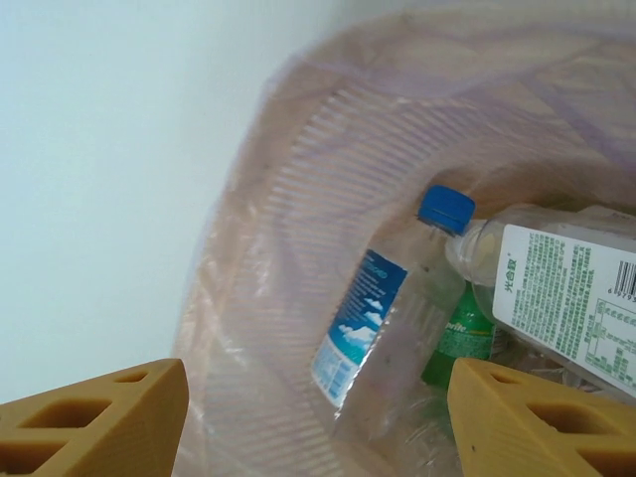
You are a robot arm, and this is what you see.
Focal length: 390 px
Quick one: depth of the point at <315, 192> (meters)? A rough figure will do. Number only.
0.21
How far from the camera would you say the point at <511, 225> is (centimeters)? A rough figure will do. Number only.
20
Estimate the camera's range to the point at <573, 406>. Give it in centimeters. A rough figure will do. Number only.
7
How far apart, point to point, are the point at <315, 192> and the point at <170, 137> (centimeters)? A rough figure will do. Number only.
26
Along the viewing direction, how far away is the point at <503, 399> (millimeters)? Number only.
70
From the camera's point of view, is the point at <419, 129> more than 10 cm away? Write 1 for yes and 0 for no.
1
